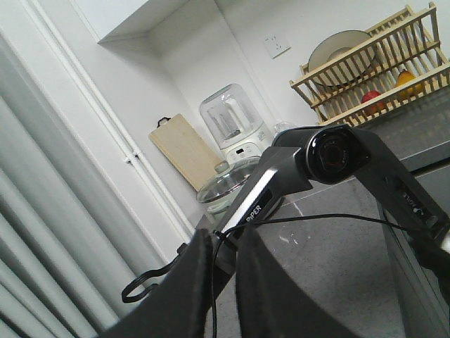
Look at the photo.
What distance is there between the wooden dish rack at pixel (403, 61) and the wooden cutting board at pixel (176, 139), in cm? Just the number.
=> 81.1
